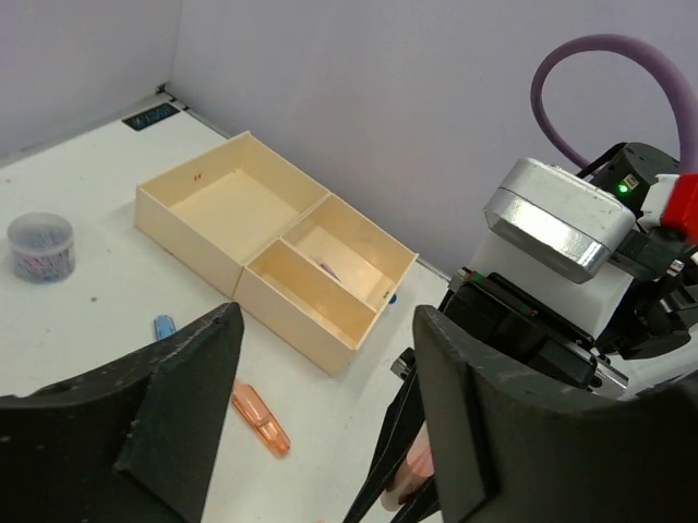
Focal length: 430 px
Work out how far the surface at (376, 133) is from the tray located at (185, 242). 368 mm
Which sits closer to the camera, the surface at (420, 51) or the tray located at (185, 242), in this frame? the tray located at (185, 242)
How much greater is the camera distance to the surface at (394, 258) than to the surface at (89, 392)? 606 mm
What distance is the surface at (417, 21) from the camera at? 599 mm
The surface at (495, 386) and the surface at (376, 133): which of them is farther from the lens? the surface at (376, 133)
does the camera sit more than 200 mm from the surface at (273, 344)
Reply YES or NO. YES
